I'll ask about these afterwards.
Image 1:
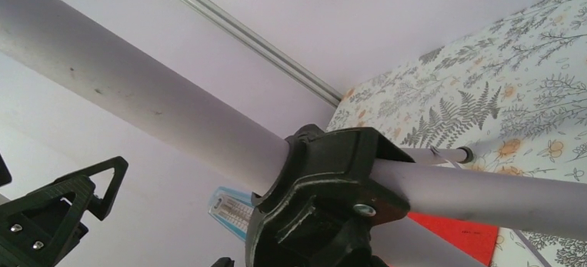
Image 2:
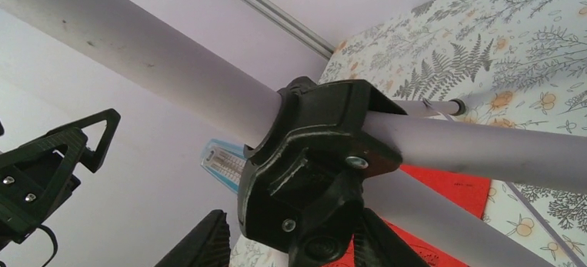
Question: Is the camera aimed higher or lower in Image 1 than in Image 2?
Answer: higher

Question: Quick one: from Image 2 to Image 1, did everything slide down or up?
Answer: down

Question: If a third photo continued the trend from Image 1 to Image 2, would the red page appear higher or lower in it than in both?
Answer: higher

